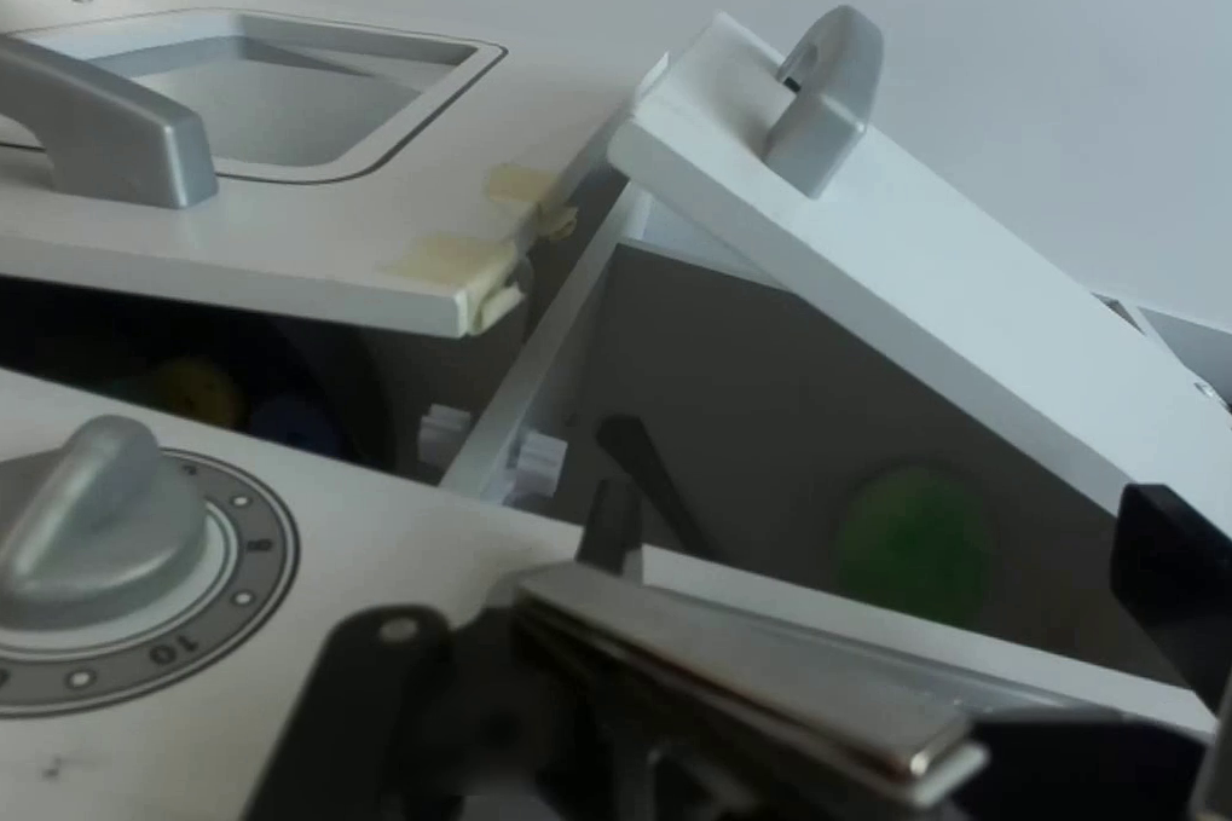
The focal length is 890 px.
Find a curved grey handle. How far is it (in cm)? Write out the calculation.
Location: (123, 139)
Edges: (53, 176), (91, 64)
Size in pixels = √((91 - 53)² + (176 - 64)²) = 118 px
True size ≈ 2.4 cm
Distance = focal length × true size / size in pixels = 890 × 2.4 / 118 = 18.1 cm
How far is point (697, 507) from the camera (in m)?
0.388
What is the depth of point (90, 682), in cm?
12.6
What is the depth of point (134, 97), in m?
0.175
